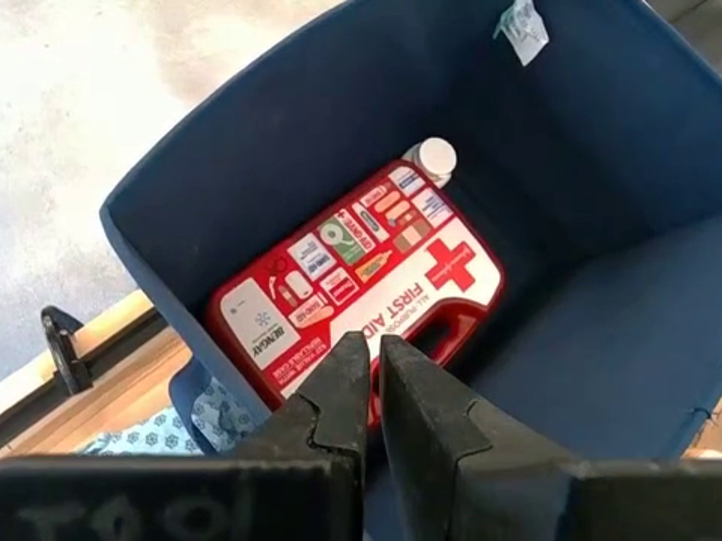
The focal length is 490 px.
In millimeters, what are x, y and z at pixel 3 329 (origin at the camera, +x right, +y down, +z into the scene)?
(-862, 143, 1119)

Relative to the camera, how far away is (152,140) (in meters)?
1.356

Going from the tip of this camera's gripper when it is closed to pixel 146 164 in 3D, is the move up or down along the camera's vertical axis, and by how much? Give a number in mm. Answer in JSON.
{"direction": "up", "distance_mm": 71}

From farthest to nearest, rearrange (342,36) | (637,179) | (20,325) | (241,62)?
(241,62)
(20,325)
(637,179)
(342,36)

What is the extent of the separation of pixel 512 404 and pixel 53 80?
4.941ft

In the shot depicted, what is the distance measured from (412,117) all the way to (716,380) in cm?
29.8

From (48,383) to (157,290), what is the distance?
0.889ft

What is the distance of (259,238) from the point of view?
0.387 metres

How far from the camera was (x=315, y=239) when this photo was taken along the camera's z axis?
16.36 inches

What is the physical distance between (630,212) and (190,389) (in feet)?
1.324

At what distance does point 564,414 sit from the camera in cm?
34.8

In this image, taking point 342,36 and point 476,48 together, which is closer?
point 342,36

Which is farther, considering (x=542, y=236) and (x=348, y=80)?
(x=542, y=236)

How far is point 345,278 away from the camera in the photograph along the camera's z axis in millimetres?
413

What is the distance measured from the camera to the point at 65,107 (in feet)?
4.312

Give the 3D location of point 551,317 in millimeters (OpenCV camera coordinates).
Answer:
(181, 45, 475)

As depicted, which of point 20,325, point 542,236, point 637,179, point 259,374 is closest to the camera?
point 259,374

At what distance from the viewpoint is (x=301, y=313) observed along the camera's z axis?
39.4 centimetres

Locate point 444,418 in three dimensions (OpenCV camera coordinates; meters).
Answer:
(0.012, 0.021, 0.069)

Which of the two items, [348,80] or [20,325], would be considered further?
[20,325]

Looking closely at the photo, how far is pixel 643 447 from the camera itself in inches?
11.13

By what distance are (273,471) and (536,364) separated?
425mm

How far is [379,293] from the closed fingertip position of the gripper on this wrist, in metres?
0.309

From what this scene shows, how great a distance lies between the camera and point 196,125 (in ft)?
0.799

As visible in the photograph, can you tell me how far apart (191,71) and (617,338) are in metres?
1.446

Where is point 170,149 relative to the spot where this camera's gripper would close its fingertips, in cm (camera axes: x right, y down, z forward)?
(-9.8, -8.0, 12.7)

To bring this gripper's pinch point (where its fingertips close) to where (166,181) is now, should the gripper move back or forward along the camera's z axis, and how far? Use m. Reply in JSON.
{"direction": "forward", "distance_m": 0.138}
